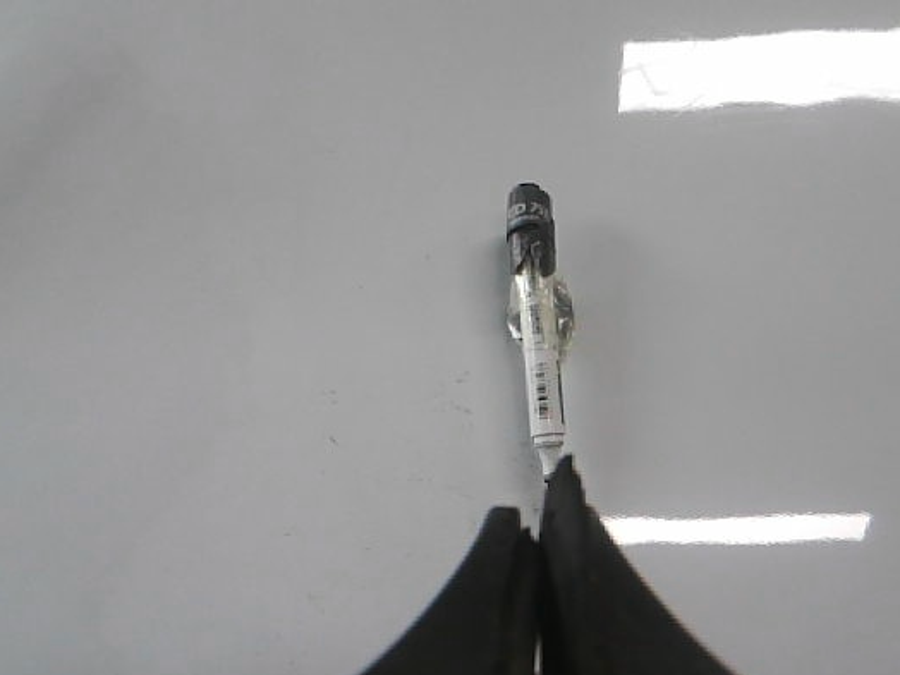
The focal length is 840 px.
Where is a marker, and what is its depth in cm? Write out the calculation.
Pixel: (538, 313)
Edge pixels: (540, 188), (540, 459)
Apparent size = 459 - 188 = 271 px
True size: about 11.9 cm
Depth = focal length * true size / apparent size = 840 * 11.9 / 271 = 36.9 cm
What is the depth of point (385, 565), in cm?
35.7
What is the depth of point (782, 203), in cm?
40.0
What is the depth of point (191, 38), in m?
0.416
